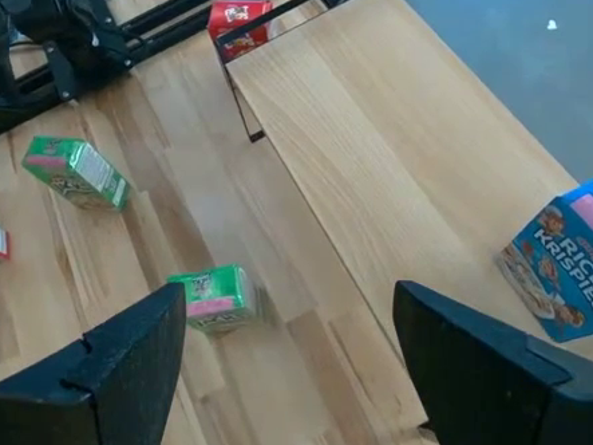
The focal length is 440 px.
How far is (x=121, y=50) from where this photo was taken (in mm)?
643

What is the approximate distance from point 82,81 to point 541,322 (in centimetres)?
66.7

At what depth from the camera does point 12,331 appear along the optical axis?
0.520 m

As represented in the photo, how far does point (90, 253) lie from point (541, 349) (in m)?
0.574

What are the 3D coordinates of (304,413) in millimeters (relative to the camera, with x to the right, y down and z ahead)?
(8, 203, 461)

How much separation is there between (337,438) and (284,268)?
19.1 cm

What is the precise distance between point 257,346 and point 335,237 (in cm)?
18.8

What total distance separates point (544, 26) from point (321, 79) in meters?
1.624

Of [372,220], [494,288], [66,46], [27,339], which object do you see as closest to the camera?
[494,288]

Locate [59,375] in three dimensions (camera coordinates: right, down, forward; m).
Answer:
(-0.034, 0.022, 0.058)

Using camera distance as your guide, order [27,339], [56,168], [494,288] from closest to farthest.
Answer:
[494,288]
[56,168]
[27,339]

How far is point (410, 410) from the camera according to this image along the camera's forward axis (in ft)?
1.493

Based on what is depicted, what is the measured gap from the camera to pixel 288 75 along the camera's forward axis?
1.458 ft

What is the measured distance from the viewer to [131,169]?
59.7cm

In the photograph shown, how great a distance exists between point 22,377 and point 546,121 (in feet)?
5.715

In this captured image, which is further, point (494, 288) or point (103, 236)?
point (103, 236)

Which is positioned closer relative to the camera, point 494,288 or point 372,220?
point 494,288

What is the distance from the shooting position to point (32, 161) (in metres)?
0.465

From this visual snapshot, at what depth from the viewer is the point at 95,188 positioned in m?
0.507

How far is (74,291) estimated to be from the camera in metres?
0.534

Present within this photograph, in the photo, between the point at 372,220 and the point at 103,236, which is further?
the point at 103,236

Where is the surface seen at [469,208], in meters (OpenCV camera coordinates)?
(0.142, -0.012, 0.375)

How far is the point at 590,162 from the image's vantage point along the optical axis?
145.5 centimetres
